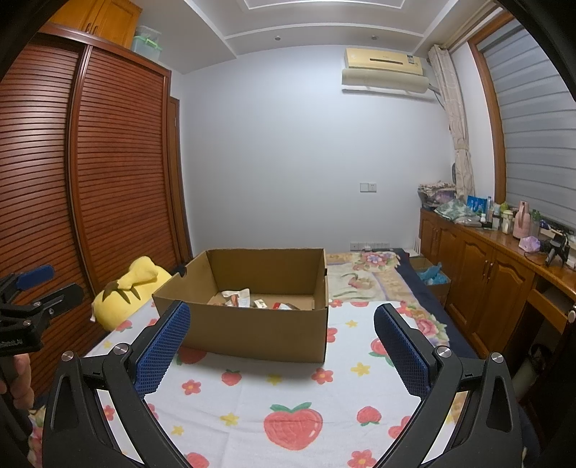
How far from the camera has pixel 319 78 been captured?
69.99 inches

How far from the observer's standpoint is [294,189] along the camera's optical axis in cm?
215.6

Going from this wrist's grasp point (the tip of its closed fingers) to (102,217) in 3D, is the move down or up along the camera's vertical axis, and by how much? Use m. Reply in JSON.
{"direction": "up", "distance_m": 0.132}

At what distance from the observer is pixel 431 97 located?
159.0 centimetres

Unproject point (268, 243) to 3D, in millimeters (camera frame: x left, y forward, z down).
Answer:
(147, 2369, 47)

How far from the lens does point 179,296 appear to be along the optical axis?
16.79 inches

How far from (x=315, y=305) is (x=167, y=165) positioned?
1.27m

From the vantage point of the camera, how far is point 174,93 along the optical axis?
191.1cm

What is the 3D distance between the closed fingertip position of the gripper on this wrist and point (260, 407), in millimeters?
247

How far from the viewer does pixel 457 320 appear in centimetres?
120.7

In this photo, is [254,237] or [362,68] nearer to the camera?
[362,68]

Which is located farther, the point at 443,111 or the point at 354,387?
the point at 443,111

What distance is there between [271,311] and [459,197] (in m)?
2.07

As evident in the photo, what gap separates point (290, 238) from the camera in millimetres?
2313

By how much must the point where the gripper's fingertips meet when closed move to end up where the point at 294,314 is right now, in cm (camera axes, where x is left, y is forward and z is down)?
(-1.7, 17.1, 7.0)

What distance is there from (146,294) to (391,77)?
2.48 metres

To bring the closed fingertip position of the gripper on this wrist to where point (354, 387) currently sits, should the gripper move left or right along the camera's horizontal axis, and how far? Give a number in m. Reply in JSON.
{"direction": "right", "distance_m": 0.111}

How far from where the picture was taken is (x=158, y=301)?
1.125 feet

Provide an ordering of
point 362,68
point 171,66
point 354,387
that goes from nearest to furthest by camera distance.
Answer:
point 354,387 < point 362,68 < point 171,66

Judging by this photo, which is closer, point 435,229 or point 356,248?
point 435,229

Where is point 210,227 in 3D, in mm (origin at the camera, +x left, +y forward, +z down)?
(810, 2426, -126)

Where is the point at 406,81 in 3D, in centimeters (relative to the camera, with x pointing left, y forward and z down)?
(-121.2, 148.4, -151.9)

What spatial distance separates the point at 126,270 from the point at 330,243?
6.124 feet

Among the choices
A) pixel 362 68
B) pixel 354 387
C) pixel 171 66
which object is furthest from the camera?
pixel 171 66

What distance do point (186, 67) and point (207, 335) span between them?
282.0 centimetres

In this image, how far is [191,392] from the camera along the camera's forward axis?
27.3 cm

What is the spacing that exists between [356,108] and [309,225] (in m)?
1.30
